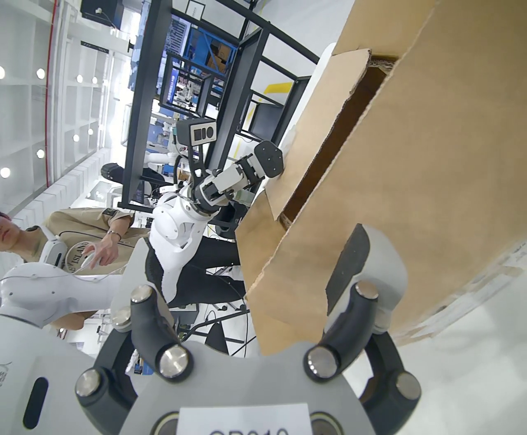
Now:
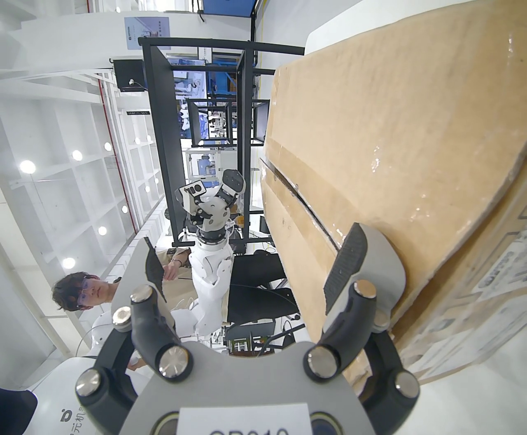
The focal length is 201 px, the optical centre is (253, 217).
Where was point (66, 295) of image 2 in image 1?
out of view
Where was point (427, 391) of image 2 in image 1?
hidden
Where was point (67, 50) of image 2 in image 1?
out of view
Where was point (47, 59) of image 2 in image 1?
out of view
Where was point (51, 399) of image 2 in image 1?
out of view
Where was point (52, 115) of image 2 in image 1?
out of view
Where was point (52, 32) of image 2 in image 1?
out of view
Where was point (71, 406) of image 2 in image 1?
out of view
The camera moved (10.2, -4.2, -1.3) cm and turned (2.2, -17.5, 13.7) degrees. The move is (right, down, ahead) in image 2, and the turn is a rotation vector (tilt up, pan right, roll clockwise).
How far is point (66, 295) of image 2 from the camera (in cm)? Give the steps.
In image 1: out of view, so can't triangulate
Estimated depth ~ 92.1 cm
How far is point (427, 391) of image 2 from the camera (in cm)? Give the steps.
In image 1: hidden, so can't triangulate
Estimated depth ~ 22.3 cm
